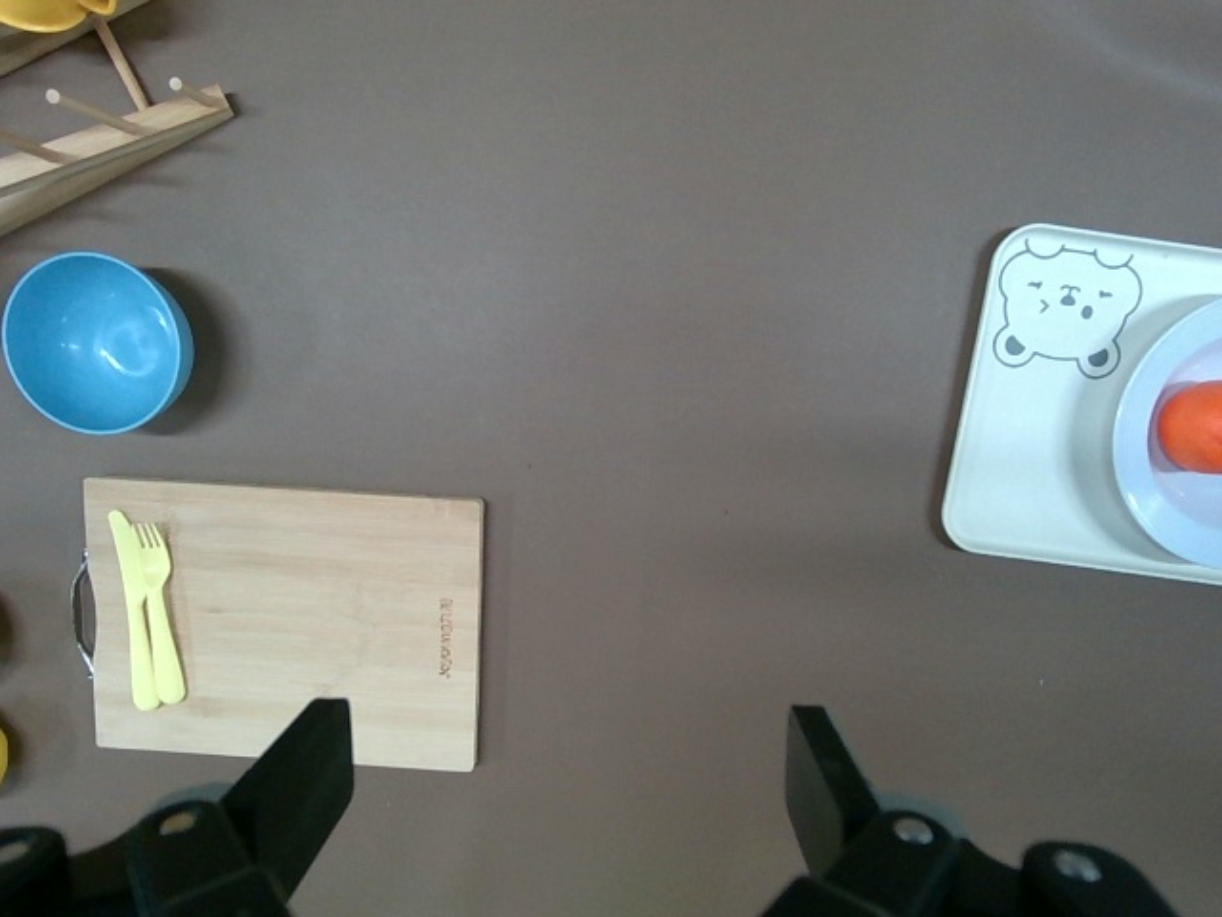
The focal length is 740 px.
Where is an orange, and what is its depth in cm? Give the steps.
Pixel: (1190, 419)
Opposite edges: (1189, 386), (1189, 469)
Size in pixels = 469 - 386 = 83 px
Real size: about 6.4 cm
Distance = focal length * real size / size in pixels = 740 * 6.4 / 83 = 57.1 cm
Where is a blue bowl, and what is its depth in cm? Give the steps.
Pixel: (100, 348)
Opposite edges: (33, 404), (155, 282)
Size in pixels = sqrt((155 - 33)^2 + (404 - 282)^2) = 173 px
Real size: about 13.0 cm
Distance = focal length * real size / size in pixels = 740 * 13.0 / 173 = 55.6 cm
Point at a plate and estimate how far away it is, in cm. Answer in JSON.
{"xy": [1173, 501], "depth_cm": 60.4}
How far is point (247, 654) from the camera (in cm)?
62.2
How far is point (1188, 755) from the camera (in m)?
0.635
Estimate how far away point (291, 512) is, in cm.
60.5
